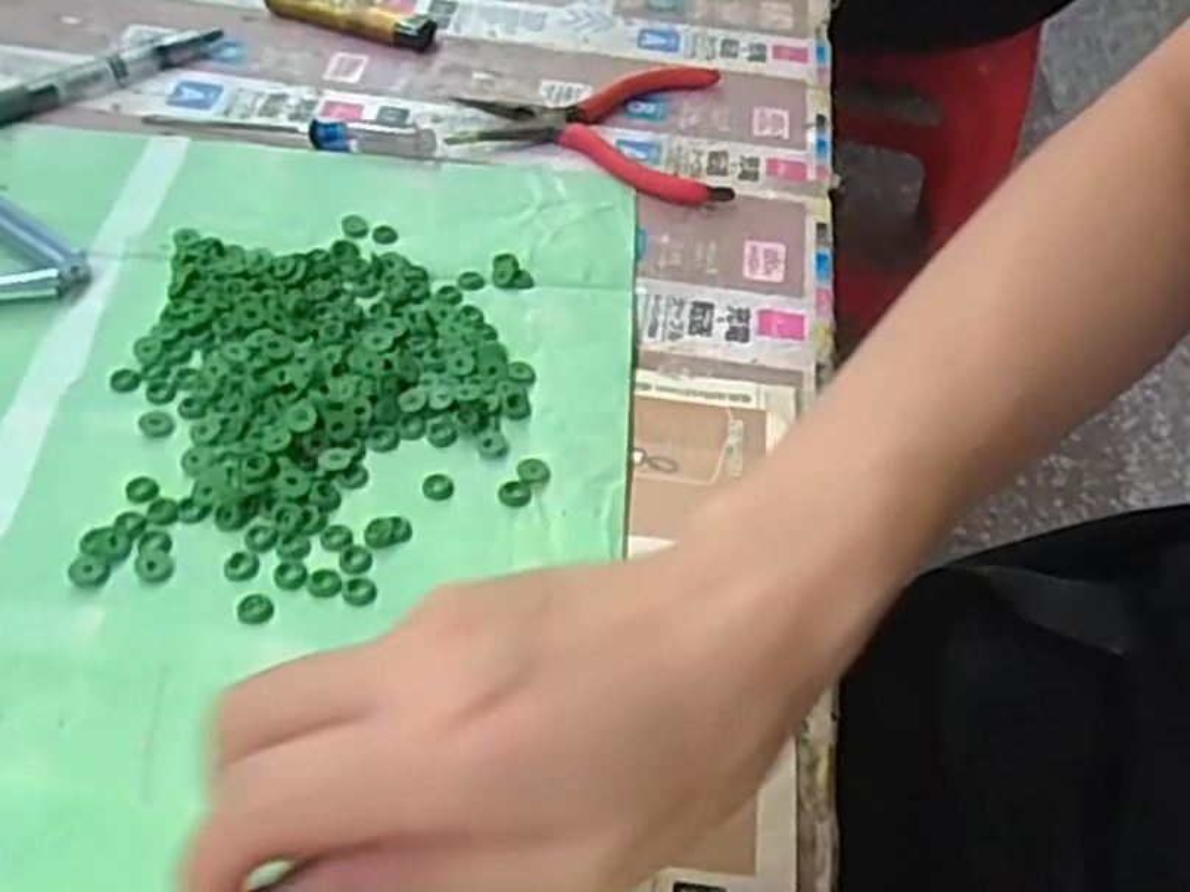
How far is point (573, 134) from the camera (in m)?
0.46
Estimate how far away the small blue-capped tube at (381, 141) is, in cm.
43.6
